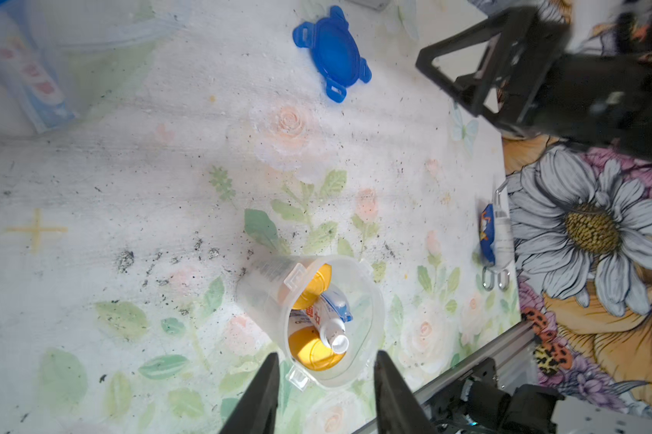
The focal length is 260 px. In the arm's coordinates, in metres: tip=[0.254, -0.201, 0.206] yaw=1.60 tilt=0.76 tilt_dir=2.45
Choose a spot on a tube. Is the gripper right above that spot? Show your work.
Tube: at (329, 321)
Going straight down, the gripper lands at: (226, 288)
Gap right in the image ≈ 0.036 m
Gap up in the image ≈ -0.003 m
Image right, in the arm's axes = (cos(yaw), sin(yaw)) = (cos(1.60), sin(1.60)) = (-0.029, 1.000)
Image up, in the arm's axes = (-sin(yaw), cos(yaw)) = (-1.000, -0.029)
Move = gap right × image right + gap up × image up = 0.036 × (-0.029, 1.000) + (-0.003) × (-1.000, -0.029) = (0.002, 0.036) m
Target = tip + move = (0.254, -0.201) + (0.002, 0.036) = (0.256, -0.165) m
Distance to move = √(0.002² + 0.036²) = 0.036 m
Lined up (within 0.02 m)? 0.036 ≥ 0.02, so no
